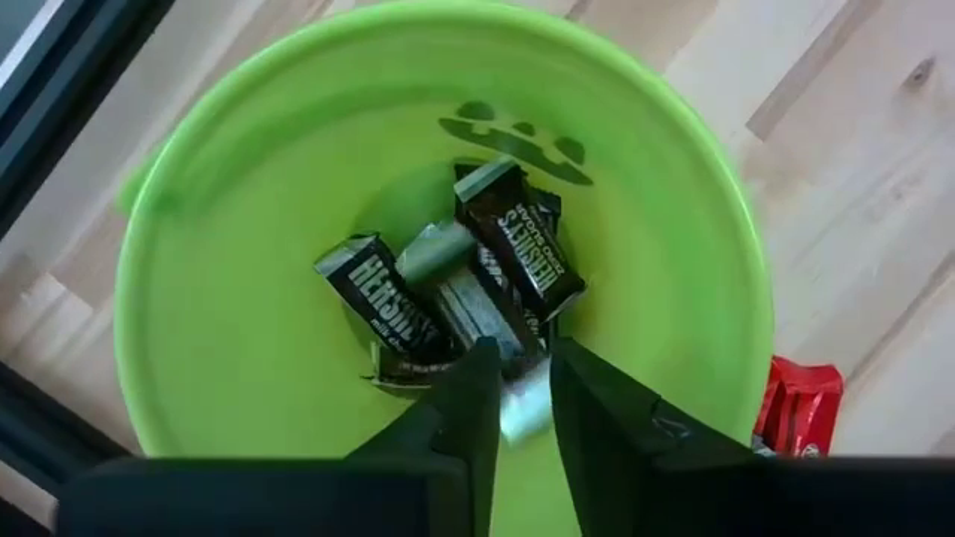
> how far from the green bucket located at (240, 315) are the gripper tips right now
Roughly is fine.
0.09 m
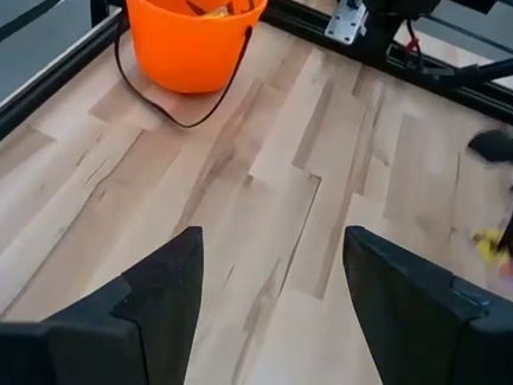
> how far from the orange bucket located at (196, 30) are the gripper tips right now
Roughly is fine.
0.38 m
